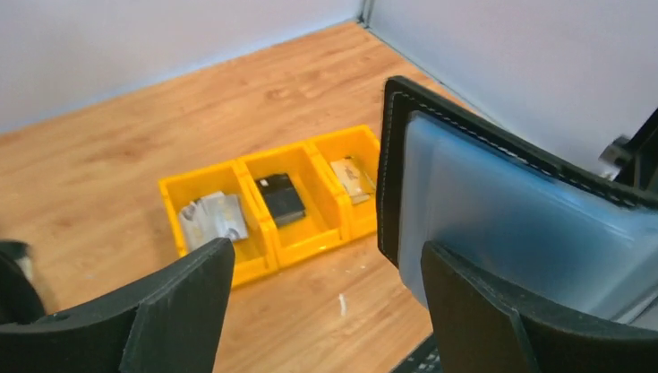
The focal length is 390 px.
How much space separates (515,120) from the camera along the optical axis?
3.019 ft

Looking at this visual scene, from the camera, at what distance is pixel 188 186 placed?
0.583 m

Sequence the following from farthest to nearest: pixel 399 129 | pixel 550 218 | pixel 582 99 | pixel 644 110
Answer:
pixel 582 99
pixel 644 110
pixel 399 129
pixel 550 218

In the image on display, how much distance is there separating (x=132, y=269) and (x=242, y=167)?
0.710 ft

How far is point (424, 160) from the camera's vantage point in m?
0.123

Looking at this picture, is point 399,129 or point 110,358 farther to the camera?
point 399,129

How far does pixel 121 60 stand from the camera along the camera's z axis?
0.726 metres

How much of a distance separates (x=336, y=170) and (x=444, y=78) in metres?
0.494

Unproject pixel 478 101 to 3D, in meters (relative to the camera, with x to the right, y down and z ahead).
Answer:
(0.372, -0.210, 0.968)

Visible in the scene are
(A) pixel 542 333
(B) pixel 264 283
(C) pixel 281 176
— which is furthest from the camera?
(C) pixel 281 176

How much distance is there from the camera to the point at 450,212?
0.409ft

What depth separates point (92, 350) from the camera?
6.2 centimetres

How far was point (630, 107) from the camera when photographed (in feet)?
2.404

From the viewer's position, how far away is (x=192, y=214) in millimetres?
595

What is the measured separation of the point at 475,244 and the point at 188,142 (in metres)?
0.675

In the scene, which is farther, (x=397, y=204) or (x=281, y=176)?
(x=281, y=176)

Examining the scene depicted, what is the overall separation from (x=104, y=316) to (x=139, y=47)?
790 mm

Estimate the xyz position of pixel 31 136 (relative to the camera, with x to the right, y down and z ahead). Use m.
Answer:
(-0.523, -0.087, 0.669)

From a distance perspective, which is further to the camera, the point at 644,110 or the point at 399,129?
the point at 644,110

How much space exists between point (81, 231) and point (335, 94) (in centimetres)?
55.2

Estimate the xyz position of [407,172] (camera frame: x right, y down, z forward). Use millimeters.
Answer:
(27, -5, 133)

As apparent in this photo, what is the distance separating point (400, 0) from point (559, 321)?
1.074 metres

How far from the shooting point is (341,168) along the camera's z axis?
0.711 m
